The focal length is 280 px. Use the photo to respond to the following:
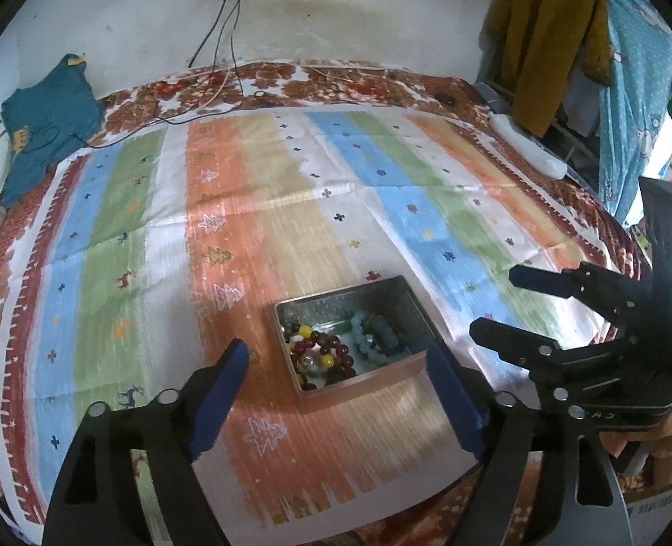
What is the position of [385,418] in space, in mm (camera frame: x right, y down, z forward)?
(49, 142, 239)

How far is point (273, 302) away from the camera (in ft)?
1.04

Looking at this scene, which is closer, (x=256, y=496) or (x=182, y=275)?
(x=256, y=496)

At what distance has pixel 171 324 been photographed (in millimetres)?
264

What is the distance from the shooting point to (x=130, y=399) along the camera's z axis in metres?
0.20

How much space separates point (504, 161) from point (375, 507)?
976 millimetres

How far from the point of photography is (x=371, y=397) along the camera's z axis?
0.840 ft

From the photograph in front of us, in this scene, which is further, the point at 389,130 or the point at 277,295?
the point at 389,130

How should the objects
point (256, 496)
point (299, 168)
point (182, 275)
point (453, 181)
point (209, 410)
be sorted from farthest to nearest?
1. point (453, 181)
2. point (299, 168)
3. point (182, 275)
4. point (256, 496)
5. point (209, 410)

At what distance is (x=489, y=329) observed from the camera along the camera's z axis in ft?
0.43

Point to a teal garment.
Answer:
(45, 125)

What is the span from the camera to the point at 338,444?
0.22 meters

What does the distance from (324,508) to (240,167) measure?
521mm

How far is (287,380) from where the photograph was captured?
0.26m

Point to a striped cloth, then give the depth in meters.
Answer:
(287,201), 0.422 meters

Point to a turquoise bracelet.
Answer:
(368, 340)

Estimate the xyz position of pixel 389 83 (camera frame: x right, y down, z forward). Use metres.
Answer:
(0.206, -0.729, 0.865)

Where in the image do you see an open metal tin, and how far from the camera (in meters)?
(364, 382), 0.217 meters

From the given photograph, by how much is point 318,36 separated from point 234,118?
22.08 inches

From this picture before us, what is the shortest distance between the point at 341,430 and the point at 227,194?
1.250 ft

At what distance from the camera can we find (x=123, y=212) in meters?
0.35
